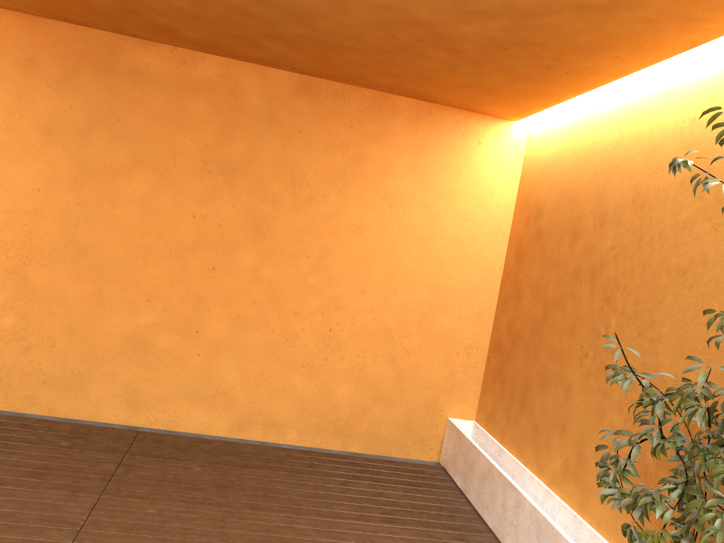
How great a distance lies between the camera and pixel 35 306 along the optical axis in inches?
190

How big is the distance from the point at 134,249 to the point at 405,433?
2.70 metres

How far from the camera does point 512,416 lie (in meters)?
4.76

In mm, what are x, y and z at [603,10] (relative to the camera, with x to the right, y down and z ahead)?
(1115, -1207, 2896)

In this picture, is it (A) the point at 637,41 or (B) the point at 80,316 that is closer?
(A) the point at 637,41

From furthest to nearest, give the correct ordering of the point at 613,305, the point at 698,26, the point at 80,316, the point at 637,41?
the point at 80,316, the point at 613,305, the point at 637,41, the point at 698,26

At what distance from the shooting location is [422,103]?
5.19m

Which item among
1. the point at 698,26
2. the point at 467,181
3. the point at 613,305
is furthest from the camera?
the point at 467,181

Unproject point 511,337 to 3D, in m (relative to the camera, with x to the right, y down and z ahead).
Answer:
(1.19, 0.53, 5.00)

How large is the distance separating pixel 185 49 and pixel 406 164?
196 centimetres

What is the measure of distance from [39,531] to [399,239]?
3250 millimetres

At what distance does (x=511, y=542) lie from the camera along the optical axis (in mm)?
3902

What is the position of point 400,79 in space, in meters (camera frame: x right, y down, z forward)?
(0.29, -1.43, 4.66)

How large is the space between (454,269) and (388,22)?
236 cm

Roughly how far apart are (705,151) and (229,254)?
134 inches

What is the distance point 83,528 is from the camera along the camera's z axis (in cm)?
331

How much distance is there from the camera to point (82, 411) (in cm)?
494

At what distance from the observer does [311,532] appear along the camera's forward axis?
3.71 m

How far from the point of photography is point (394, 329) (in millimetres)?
5286

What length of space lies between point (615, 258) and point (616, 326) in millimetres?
416

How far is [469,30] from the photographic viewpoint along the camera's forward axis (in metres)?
3.45

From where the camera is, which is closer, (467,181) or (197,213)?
(197,213)

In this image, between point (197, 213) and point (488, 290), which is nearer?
point (197, 213)
